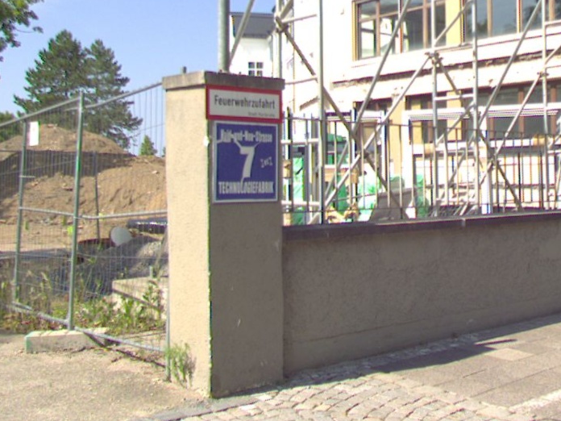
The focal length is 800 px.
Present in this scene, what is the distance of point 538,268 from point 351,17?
27766mm

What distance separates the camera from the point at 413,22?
3699 centimetres

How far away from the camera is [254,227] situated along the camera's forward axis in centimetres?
514

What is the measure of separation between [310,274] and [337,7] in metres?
30.2

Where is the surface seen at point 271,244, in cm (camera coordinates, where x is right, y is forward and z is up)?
(-4, 524, -21)

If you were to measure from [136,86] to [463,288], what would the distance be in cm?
302

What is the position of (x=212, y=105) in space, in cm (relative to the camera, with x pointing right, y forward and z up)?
(-39, 491, 62)

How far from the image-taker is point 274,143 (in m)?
5.20

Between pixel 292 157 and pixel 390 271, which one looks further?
pixel 390 271

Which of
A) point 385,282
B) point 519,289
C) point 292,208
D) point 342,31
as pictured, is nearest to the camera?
point 292,208

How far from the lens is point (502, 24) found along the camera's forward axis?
37610 millimetres

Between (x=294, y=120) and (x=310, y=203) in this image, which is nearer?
(x=294, y=120)

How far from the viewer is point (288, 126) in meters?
5.55

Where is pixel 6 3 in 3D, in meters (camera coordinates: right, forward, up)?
(-9.79, 30.40, 7.33)

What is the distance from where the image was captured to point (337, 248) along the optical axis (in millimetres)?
5738

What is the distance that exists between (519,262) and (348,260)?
6.88ft

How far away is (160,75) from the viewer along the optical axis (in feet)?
18.2

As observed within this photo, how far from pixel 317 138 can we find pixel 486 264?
188cm

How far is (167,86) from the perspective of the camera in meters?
5.19

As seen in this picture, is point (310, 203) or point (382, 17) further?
point (382, 17)

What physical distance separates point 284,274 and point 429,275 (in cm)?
147

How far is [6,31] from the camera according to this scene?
29.6m

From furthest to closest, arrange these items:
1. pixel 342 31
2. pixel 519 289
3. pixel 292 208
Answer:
pixel 342 31 > pixel 519 289 > pixel 292 208
